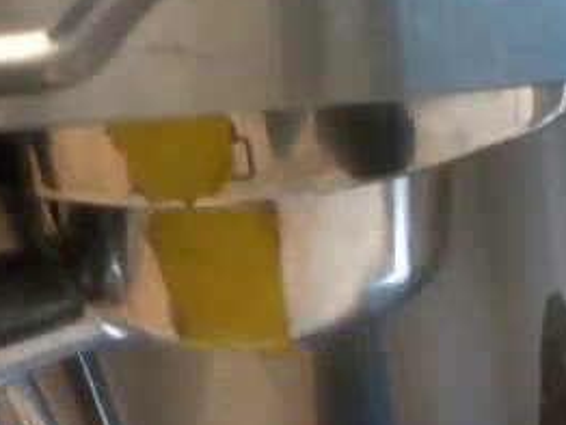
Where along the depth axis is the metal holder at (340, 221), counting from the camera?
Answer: Around 168 mm
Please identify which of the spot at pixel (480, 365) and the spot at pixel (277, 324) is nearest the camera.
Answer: The spot at pixel (277, 324)
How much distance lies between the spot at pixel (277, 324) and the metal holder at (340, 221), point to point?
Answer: Around 17 mm
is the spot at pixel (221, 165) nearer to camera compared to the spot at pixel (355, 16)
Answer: No
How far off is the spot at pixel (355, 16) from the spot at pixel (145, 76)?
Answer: Around 20 mm
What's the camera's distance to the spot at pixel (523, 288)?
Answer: Around 243 mm
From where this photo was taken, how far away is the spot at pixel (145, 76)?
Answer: Around 118 mm
